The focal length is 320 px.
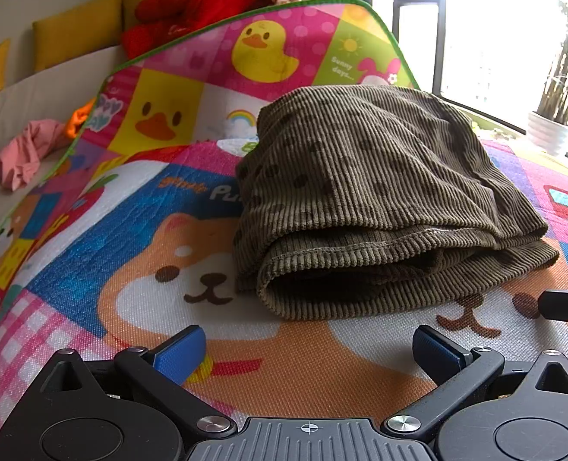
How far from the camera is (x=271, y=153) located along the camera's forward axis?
8.20 inches

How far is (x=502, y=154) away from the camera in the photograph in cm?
34.0

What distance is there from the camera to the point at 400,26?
2616 millimetres

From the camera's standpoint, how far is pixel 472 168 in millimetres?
223

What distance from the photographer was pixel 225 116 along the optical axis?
54.9cm

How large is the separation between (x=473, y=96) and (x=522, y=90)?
494mm

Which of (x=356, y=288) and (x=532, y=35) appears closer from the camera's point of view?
(x=356, y=288)

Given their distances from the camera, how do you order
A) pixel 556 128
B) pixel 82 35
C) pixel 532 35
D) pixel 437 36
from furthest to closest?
pixel 437 36
pixel 532 35
pixel 556 128
pixel 82 35

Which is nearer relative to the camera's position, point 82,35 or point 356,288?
point 356,288

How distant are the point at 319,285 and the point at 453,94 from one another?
2874mm

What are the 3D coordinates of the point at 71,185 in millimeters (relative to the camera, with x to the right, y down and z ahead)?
(-351, -80, 447)

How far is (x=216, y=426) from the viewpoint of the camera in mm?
59

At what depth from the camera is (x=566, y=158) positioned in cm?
130.8

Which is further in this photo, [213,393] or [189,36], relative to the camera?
[189,36]

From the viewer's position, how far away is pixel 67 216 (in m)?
0.273

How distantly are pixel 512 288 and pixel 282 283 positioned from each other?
0.474ft

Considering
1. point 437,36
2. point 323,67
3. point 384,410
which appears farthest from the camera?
point 437,36

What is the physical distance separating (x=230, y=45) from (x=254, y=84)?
0.093 meters

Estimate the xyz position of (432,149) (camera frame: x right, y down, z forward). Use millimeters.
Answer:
(112, -63, 223)

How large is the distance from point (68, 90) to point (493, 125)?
248.4 cm

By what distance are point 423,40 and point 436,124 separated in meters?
2.981

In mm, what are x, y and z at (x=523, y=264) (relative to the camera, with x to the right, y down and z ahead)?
(154, 20, 167)

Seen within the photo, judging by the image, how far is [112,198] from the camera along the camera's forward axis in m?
0.279
